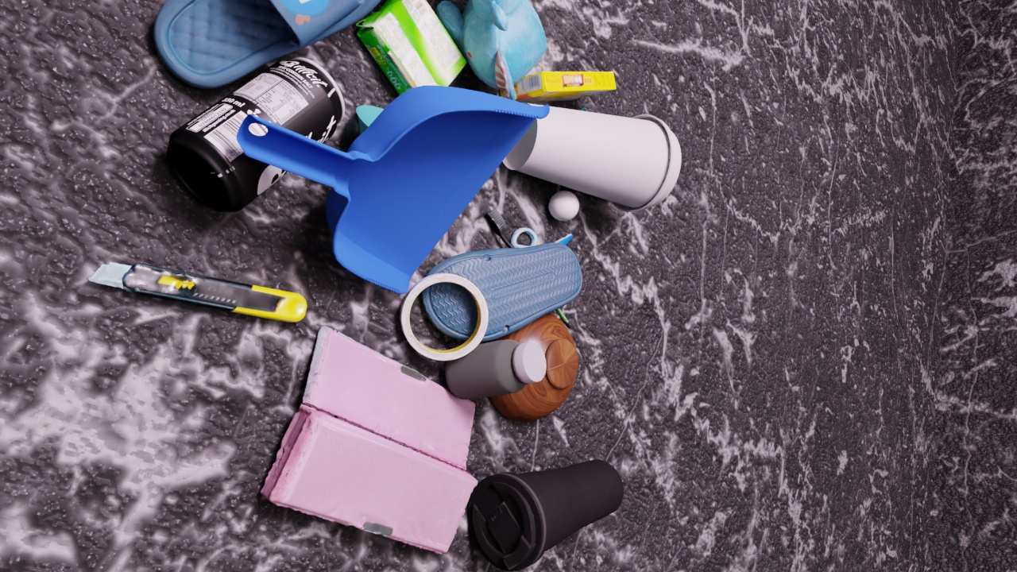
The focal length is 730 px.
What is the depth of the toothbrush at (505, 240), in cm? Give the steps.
Edge pixels: (485, 212), (569, 322)
Actual size across the line of sight ≈ 17.4 cm
Size in the image = √((569 − 485)² + (322 − 212)²) = 138 px
Depth = focal length × actual size / size in the image = 730 × 17.4 / 138 = 92.0 cm
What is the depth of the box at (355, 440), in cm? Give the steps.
Edge pixels: (295, 415), (477, 481)
Actual size across the line of sight ≈ 19.8 cm
Size in the image = √((477 − 295)² + (481 − 415)²) = 194 px
Depth = focal length × actual size / size in the image = 730 × 19.8 / 194 = 74.5 cm
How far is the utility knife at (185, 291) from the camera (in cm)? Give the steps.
Edge pixels: (94, 271), (306, 311)
Actual size across the line of sight ≈ 18.6 cm
Size in the image = √((306 − 94)² + (311 − 271)²) = 216 px
Depth = focal length × actual size / size in the image = 730 × 18.6 / 216 = 62.9 cm
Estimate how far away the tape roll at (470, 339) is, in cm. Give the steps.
Edge pixels: (399, 318), (488, 318)
Actual size across the line of sight ≈ 9.6 cm
Size in the image = 488 − 399 = 89 px
Depth = focal length × actual size / size in the image = 730 × 9.6 / 89 = 78.7 cm
